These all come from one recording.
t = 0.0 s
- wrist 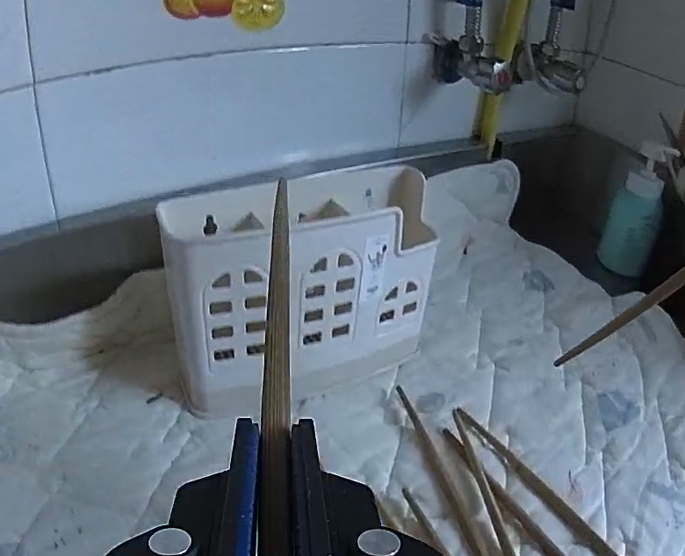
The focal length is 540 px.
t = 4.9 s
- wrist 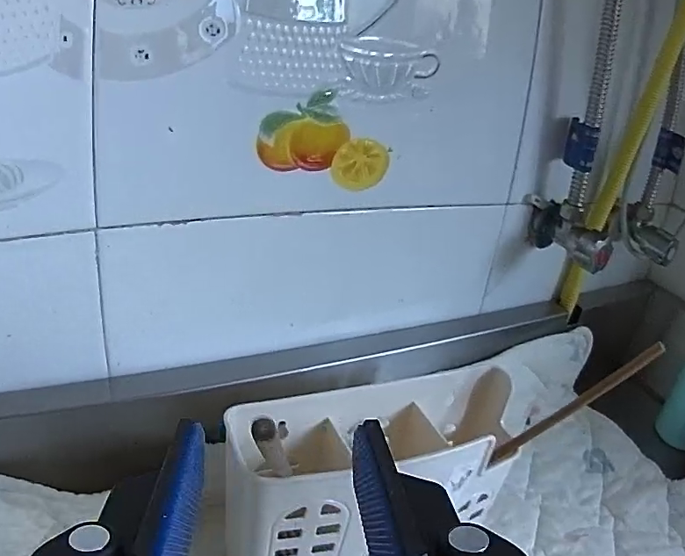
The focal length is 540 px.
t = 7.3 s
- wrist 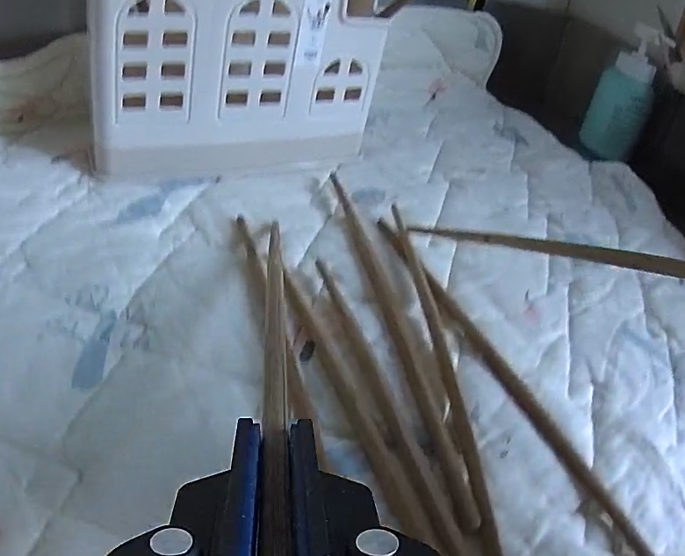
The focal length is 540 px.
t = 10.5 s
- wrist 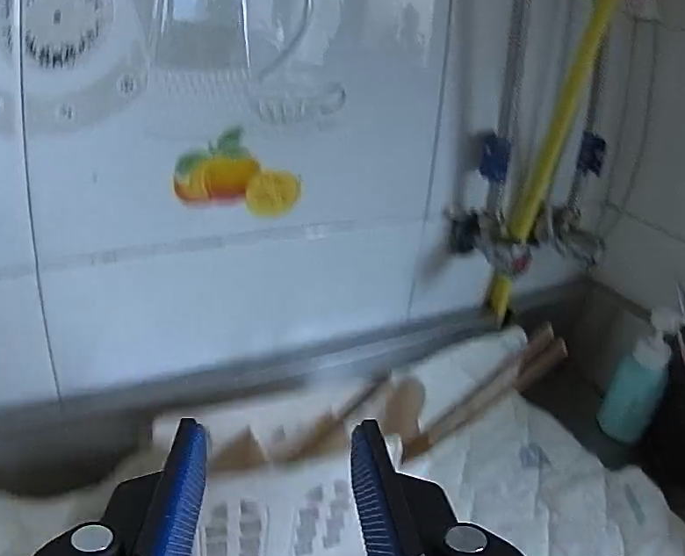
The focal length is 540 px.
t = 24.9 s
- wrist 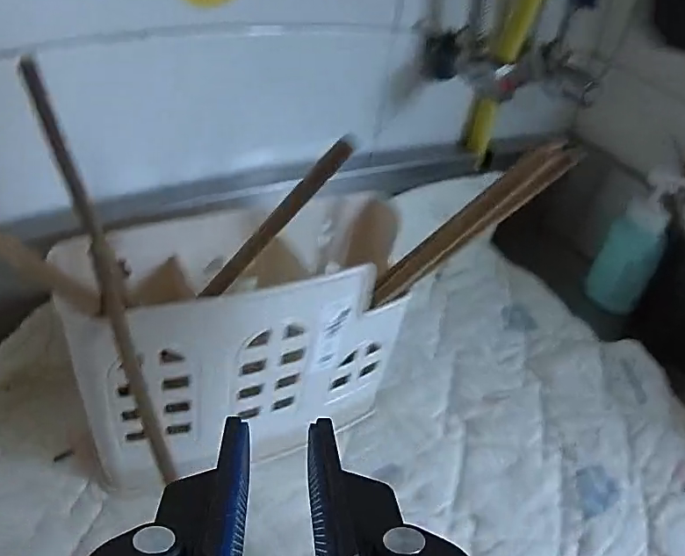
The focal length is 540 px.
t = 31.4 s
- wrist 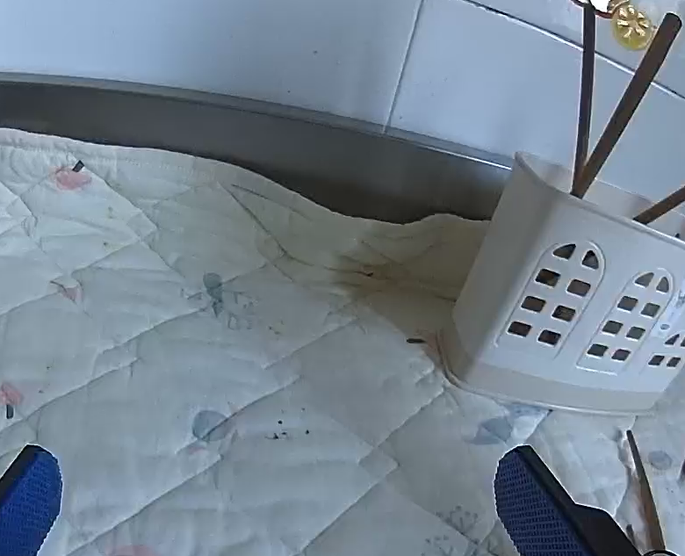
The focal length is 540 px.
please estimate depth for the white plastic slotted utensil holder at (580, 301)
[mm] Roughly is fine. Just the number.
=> 307
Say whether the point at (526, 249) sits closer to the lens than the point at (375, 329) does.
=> Yes
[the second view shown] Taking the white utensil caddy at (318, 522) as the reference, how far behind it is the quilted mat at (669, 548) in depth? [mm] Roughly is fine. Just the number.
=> 106
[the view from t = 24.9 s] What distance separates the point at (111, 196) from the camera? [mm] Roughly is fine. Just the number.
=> 334
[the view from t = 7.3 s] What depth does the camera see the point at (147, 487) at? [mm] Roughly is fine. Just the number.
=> 173
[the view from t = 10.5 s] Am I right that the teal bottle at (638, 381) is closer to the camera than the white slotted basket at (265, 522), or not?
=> No
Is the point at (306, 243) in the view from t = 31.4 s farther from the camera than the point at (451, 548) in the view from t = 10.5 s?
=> Yes
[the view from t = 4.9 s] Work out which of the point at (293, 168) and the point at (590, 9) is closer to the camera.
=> point at (293, 168)
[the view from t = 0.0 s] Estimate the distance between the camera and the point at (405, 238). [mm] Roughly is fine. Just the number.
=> 412
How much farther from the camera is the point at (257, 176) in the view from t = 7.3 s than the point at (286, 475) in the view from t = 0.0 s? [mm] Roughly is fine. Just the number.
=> 234
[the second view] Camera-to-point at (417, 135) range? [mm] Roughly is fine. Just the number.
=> 381
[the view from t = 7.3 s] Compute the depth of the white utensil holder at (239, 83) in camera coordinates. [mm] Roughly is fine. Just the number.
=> 306
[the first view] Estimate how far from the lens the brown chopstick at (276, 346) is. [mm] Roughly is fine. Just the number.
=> 162
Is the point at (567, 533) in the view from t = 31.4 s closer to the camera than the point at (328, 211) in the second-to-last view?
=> Yes
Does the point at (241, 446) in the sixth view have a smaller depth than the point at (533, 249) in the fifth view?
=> Yes
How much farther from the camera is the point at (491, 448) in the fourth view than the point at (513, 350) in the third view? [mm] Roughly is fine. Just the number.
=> 274
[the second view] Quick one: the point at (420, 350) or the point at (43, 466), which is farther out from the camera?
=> point at (420, 350)
